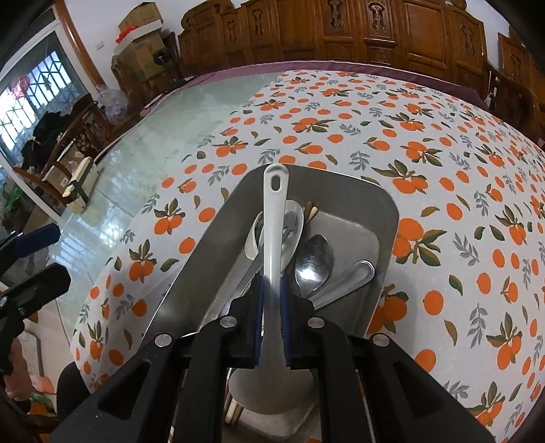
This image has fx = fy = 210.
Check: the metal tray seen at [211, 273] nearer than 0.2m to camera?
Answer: Yes
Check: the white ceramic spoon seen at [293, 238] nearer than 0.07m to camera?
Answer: No
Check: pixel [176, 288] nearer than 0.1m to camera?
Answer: No
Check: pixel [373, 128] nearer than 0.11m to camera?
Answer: No
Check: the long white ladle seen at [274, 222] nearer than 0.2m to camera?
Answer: Yes
